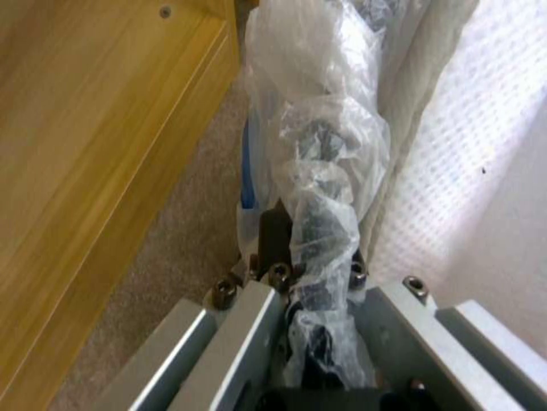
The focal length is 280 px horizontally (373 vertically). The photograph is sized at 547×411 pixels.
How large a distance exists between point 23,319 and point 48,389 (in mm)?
93

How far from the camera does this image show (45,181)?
0.971 ft

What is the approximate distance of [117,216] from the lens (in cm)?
30.7

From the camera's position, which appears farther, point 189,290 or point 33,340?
point 189,290

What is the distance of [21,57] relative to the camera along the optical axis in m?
0.33

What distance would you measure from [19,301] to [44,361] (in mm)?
57

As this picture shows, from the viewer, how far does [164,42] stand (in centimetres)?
33.7

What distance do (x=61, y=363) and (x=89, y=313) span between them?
5.1 cm

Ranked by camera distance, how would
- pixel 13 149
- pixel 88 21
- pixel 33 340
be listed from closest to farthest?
pixel 33 340 < pixel 13 149 < pixel 88 21

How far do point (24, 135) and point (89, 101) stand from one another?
0.07 m

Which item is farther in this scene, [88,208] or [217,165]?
[217,165]

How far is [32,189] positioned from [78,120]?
2.87 inches

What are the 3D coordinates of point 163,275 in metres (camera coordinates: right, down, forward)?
(-0.144, 0.069, 0.369)

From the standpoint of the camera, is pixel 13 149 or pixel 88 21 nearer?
pixel 13 149

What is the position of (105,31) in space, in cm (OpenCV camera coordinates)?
(-20.3, -16.1, 33.5)

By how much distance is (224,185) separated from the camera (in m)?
0.40

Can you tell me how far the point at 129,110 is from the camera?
317 mm

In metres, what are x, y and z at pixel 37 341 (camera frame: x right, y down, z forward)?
(-0.229, 0.099, 0.269)

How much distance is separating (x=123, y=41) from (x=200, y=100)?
101mm

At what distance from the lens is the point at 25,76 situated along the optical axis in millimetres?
320

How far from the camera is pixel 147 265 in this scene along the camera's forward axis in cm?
37.0

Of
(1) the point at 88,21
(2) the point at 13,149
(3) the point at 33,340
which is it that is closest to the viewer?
(3) the point at 33,340

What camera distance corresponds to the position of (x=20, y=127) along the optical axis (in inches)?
12.11
